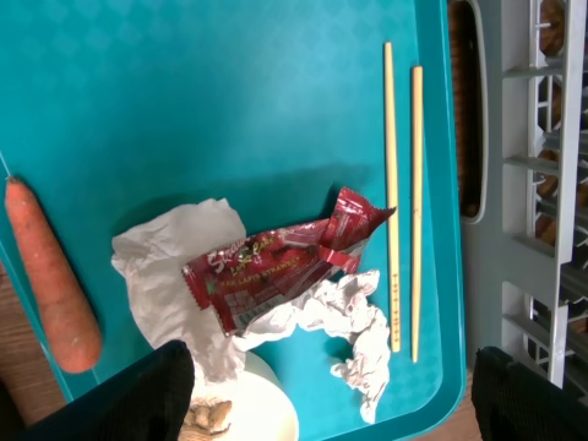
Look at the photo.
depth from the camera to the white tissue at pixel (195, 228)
Somewhere near 25.8 centimeters.
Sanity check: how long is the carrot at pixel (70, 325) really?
My estimate is 12.5 centimeters.
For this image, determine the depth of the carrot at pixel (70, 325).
24.8 centimeters from the camera.
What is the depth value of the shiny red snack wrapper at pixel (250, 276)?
The depth is 25.4 centimeters.
